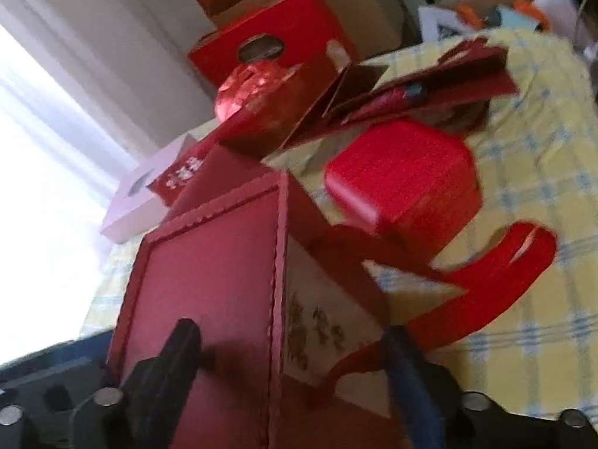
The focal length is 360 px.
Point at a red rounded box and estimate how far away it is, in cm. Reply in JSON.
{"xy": [406, 184], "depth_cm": 18.7}
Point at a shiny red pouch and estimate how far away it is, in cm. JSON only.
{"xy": [253, 90], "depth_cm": 33.6}
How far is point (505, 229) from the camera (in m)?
0.200
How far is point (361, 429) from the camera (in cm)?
13.2
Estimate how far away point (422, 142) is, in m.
0.196
